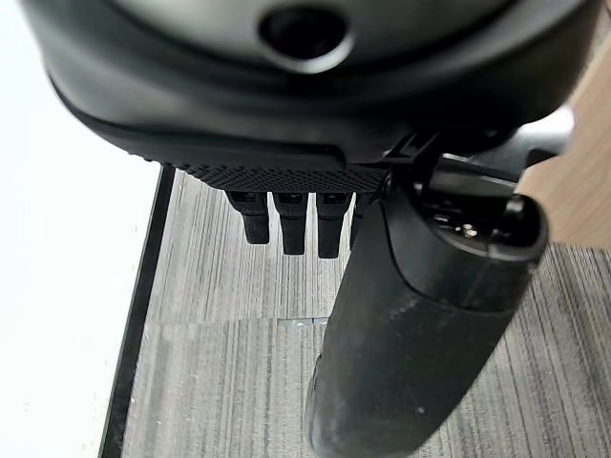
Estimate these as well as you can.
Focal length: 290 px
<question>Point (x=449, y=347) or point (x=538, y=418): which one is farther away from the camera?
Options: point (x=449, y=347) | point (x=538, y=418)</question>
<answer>point (x=538, y=418)</answer>
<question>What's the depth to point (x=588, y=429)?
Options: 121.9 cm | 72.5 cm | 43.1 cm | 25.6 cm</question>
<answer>43.1 cm</answer>
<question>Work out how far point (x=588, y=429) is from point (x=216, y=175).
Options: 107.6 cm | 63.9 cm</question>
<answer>63.9 cm</answer>
